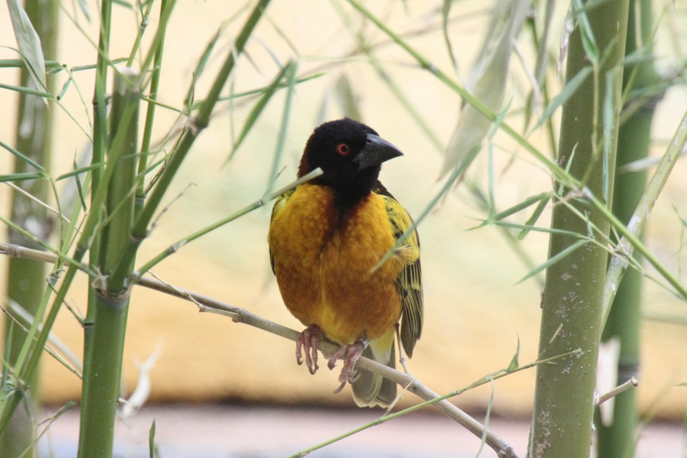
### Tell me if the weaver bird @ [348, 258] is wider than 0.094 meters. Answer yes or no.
no

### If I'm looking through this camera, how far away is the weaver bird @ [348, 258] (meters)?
0.522

